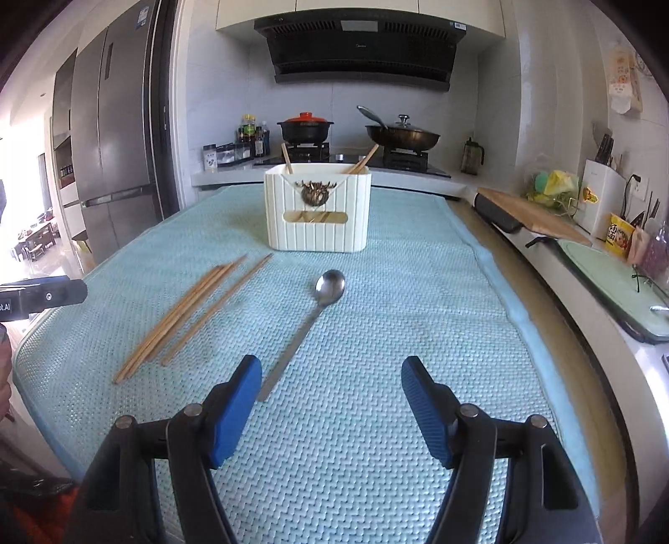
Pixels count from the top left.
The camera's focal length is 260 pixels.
Going by the picture, should the cutting board @ (535,218) be shifted right or left to make it more off-centre?
right
For a person standing where the camera is and facing the same way, which hand, right or left, is nearer to the cutting board @ (535,218)?
right
